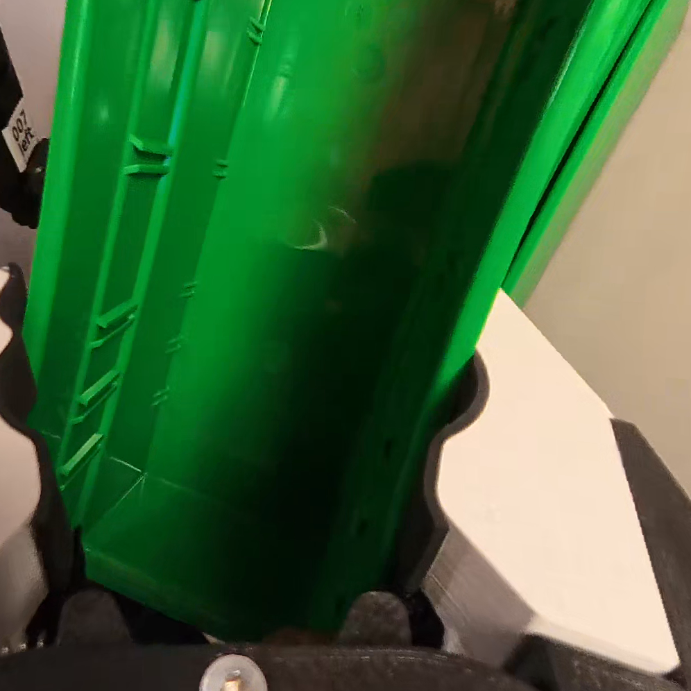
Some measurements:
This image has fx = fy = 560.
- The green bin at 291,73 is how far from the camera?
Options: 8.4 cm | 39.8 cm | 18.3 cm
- 18.3 cm
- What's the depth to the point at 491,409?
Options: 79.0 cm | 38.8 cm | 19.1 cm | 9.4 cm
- 9.4 cm
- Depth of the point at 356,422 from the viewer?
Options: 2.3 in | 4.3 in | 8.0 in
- 8.0 in
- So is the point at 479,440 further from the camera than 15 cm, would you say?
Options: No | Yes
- No
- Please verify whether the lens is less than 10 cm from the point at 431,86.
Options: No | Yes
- No
